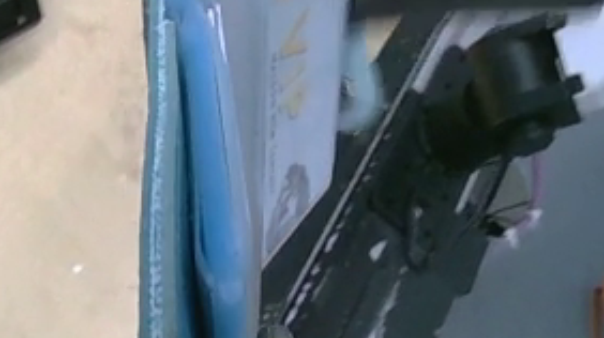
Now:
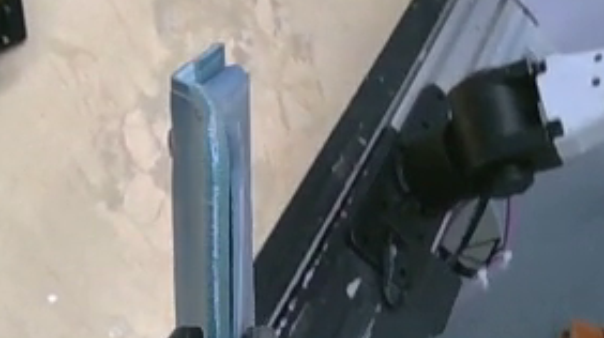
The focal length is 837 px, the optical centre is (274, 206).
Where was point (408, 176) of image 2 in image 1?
[429, 137]
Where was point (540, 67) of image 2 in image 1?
[560, 22]
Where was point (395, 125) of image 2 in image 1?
[417, 87]
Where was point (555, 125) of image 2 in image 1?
[575, 80]
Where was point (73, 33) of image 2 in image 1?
[90, 10]
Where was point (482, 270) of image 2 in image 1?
[511, 229]
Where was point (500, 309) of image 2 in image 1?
[529, 267]
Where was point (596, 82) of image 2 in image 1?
out of view
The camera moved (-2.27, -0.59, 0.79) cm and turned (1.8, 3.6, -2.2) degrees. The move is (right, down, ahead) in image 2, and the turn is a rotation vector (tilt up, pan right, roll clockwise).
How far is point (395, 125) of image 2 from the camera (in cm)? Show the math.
Same point in image 1: (417, 87)
Lens distortion: small
Corrected for the turn = (417, 87) rotated by (-1.8, -3.6, 2.2) degrees = (367, 119)
Disparity in x = 367 − 395 = -28 px
Pixels from centre = 367 − 274 = 93 px
Depth = (focal length × move right − pixels from centre × move ahead) ÷ disparity = (837 × (-2.27) − 93 × 0.79) ÷ (-28) = (-1899.99 − 73.47) ÷ (-28) = -1973.46 ÷ (-28) = 70.5 cm
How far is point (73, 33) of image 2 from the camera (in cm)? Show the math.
Same point in image 1: (90, 10)
Lens distortion: small
Corrected for the turn = (90, 10) rotated by (-1.8, -3.6, 2.2) degrees = (43, 27)
Disparity in x = 43 − 73 = -30 px
Pixels from centre = 43 − 274 = -231 px
Depth = (focal length × move right − pixels from centre × move ahead) ÷ disparity = (837 × (-2.27) − (-231) × 0.79) ÷ (-30) = (-1899.99 − (-182.49)) ÷ (-30) = -1717.5 ÷ (-30) = 57.2 cm
